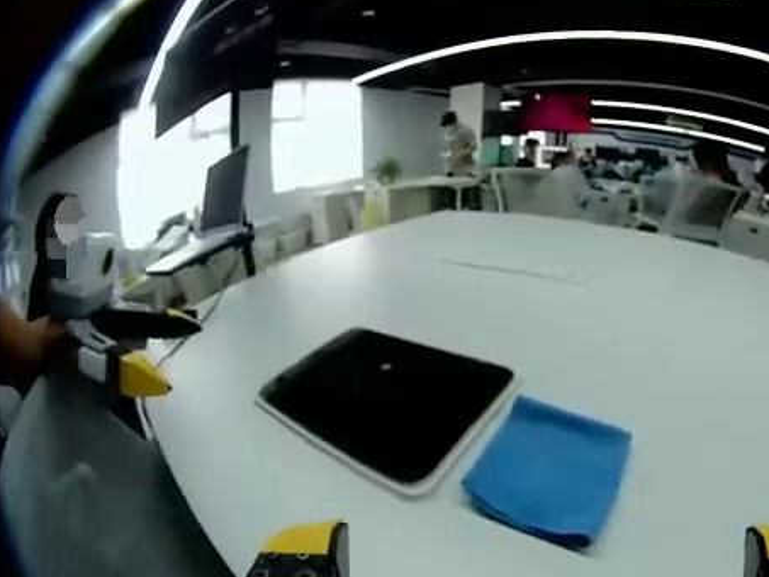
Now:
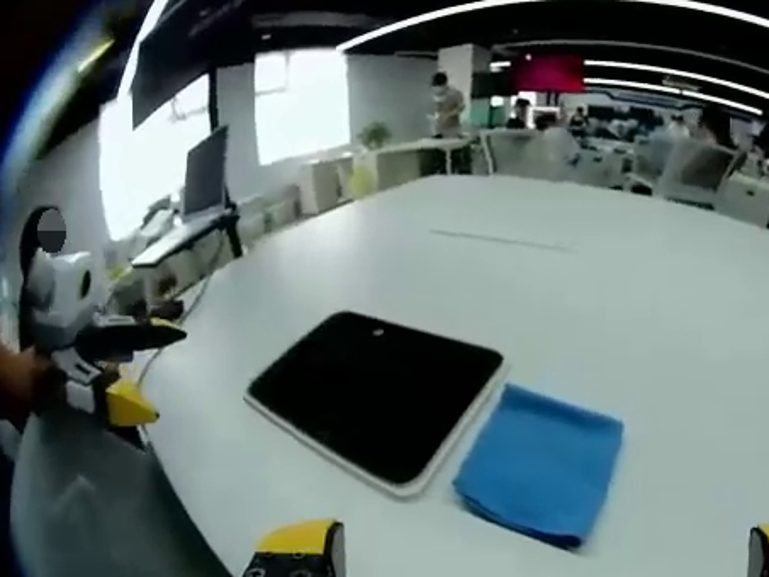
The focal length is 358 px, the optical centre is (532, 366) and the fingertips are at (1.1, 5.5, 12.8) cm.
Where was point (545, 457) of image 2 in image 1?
[554, 462]
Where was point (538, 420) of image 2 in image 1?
[549, 429]
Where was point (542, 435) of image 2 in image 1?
[551, 443]
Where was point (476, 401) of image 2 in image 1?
[487, 411]
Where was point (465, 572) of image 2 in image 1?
[472, 571]
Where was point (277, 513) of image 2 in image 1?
[284, 513]
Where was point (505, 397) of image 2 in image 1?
[516, 408]
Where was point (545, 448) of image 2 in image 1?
[554, 455]
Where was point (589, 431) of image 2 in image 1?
[598, 440]
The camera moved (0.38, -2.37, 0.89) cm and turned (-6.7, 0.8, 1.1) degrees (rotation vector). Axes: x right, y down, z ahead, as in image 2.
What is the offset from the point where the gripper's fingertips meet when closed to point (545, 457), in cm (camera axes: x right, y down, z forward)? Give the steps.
In image 1: (554, 462)
Lens distortion: small
Corrected for the turn = (554, 462) rotated by (6.7, -0.8, -1.1) degrees = (550, 418)
Parallax in y = 418 - 457 = -39 px
Pixels from centre = 418 - 366 = 52 px
Depth = (focal length × move down - pixels from centre × move ahead) / parallax = (358 × (-2.37) - 52 × 0.89) / (-39) = (-848.46 - 46.28) / (-39) = -894.74 / (-39) = 22.9 cm
Right of the camera ≈ 0.8 cm
Down from the camera ≈ 6.0 cm
Offset = (right, down, depth) - fingertips = (0.8, 6.0, 22.9) - (1.1, 5.5, 12.8) = (-0.3, 0.5, 10.1) cm
Would the fingertips close on that exact spot? no
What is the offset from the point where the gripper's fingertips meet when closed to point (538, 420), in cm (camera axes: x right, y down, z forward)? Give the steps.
In image 1: (549, 429)
Lens distortion: small
Corrected for the turn = (549, 429) rotated by (6.7, -0.8, -1.1) degrees = (545, 386)
Parallax in y = 386 - 420 = -34 px
Pixels from centre = 386 - 366 = 20 px
Depth = (focal length × move down - pixels from centre × move ahead) / parallax = (358 × (-2.37) - 20 × 0.89) / (-34) = (-848.46 - 17.8) / (-34) = -866.26 / (-34) = 25.5 cm
Right of the camera = (x - centre x) × depth / focal length = (538 - 532) × 25.5 / 358 = 0.4 cm
Down from the camera = (y - centre y) × depth / focal length = (420 - 366) × 25.5 / 358 = 3.8 cm
Offset = (right, down, depth) - fingertips = (0.4, 3.8, 25.5) - (1.1, 5.5, 12.8) = (-0.7, -1.7, 12.7) cm
Would the fingertips close on that exact spot? no
